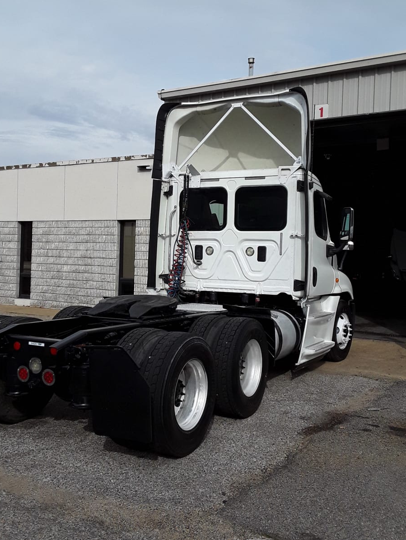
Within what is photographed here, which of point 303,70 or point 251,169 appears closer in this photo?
point 251,169

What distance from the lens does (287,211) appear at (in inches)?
278

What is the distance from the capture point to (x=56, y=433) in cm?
523

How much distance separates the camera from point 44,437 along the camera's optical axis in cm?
512

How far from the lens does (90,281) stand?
46.8ft

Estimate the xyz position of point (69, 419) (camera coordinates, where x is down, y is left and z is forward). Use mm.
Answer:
(1463, 1305, 5637)

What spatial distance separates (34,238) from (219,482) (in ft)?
40.2

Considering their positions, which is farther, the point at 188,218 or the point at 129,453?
the point at 188,218

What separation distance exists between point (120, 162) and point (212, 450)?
9919 mm

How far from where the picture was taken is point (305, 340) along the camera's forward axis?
714 cm

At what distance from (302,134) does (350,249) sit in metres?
2.18

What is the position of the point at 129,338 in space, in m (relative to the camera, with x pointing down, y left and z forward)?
(0.55, 0.58, 4.59)

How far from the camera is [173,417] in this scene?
4327 millimetres

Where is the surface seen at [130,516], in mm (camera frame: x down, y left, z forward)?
(1556, 458, 3684)

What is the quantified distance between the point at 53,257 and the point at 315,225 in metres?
9.24

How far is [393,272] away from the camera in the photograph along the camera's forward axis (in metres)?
18.2

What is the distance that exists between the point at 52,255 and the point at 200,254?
8.30 m

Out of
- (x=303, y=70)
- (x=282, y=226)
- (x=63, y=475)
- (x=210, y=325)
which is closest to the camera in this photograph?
(x=63, y=475)

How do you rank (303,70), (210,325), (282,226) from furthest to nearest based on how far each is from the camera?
1. (303,70)
2. (282,226)
3. (210,325)

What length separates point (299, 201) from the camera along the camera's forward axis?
7022 mm

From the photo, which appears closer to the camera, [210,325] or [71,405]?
[71,405]

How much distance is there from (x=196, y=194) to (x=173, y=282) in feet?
3.97

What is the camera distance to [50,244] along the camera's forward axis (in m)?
15.0
